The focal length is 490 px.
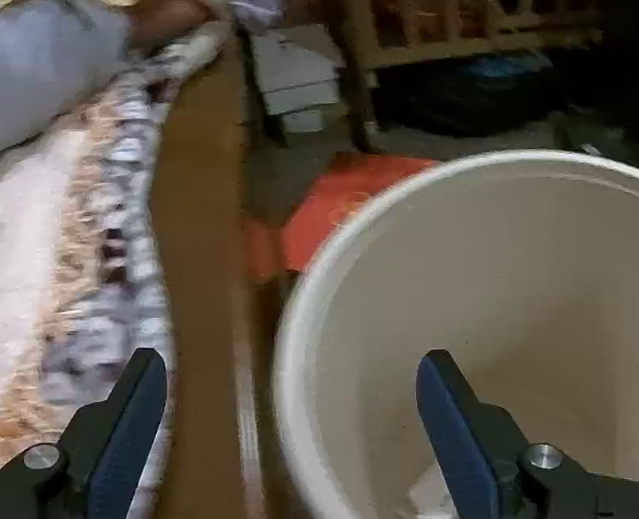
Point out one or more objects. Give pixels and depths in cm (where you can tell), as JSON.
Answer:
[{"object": "wooden bed rail", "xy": [206, 306], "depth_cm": 25.0}, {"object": "white bucket", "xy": [518, 165], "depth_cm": 28.4}, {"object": "red mat", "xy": [335, 210]}]

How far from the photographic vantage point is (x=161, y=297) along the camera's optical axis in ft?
0.789

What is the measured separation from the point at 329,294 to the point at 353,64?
0.875 metres

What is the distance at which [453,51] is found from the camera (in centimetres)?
96.1

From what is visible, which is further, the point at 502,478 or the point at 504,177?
the point at 504,177

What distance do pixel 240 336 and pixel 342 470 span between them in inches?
3.17

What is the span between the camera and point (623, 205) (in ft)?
0.872

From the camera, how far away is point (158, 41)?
45.6cm

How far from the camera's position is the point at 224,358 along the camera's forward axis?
224 millimetres

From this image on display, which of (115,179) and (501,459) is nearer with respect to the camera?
(501,459)

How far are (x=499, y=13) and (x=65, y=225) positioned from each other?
95.8 cm

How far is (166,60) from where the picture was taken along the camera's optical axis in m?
0.443

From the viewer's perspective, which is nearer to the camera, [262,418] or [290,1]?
[262,418]

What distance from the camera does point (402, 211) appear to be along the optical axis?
0.283m

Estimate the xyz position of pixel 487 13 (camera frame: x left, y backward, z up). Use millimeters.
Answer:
(-366, -909, 513)

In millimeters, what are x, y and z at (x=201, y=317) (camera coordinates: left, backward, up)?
(59, -245, -30)

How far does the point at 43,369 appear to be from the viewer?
0.700 feet

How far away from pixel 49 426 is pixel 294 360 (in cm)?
11.8
